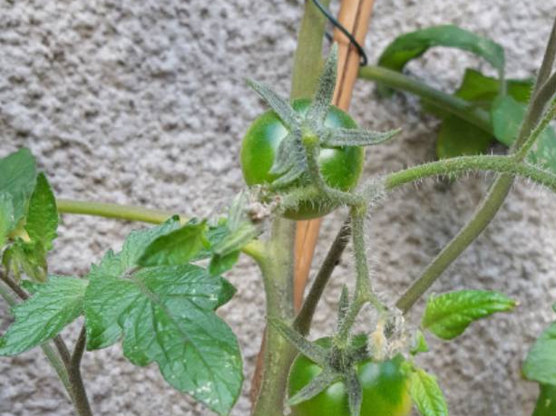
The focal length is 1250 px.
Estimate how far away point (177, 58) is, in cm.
42.3
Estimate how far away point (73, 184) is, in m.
0.409
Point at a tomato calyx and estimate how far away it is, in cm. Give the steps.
Location: (308, 146)
Edge pixels: (263, 84), (332, 208)
Apparent span = √((332 − 263)² + (208 − 84)²) = 142 px
Physical span ≈ 3.3 cm
Depth = focal length × physical span / apparent span = 1250 × 3.3 / 142 = 29.0 cm
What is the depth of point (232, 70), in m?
0.433
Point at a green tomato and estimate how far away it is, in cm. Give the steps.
Location: (336, 403)
Edge pixels: (289, 395), (411, 402)
Apparent span = √((411 − 289)² + (402 − 395)²) = 122 px
Physical span ≈ 3.2 cm
Depth = focal length × physical span / apparent span = 1250 × 3.2 / 122 = 32.8 cm
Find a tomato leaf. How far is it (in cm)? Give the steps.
Location: (167, 322)
Edge pixels: (103, 260), (239, 391)
Apparent span = √((239 − 103)² + (391 − 260)²) = 189 px
Physical span ≈ 4.5 cm
Depth = focal length × physical span / apparent span = 1250 × 4.5 / 189 = 29.8 cm
